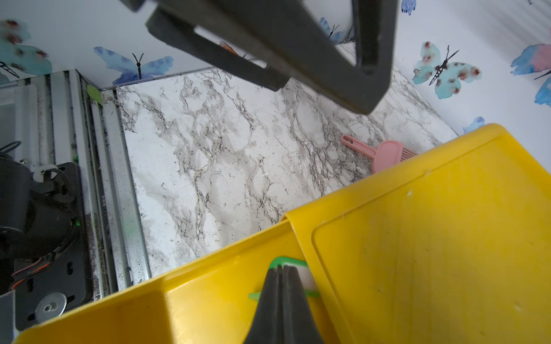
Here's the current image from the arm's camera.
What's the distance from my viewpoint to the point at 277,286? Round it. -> 8 centimeters
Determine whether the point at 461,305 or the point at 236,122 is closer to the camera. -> the point at 461,305
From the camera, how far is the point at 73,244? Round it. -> 26 centimeters
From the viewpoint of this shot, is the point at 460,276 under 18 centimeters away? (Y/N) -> Y
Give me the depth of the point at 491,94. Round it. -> 42 centimeters
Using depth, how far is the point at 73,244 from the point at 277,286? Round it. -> 34 centimeters
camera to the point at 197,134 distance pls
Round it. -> 37 centimeters
